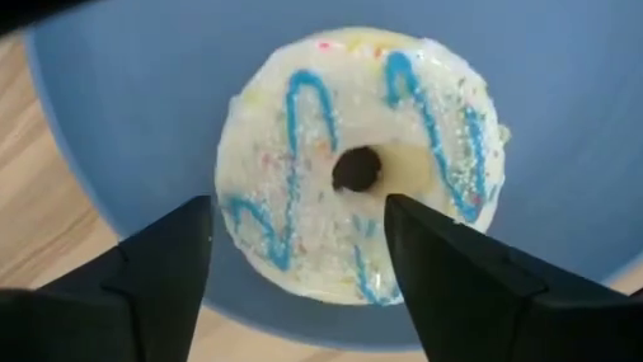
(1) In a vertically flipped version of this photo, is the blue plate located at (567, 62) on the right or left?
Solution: right
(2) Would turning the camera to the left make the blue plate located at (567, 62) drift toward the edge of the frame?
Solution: yes
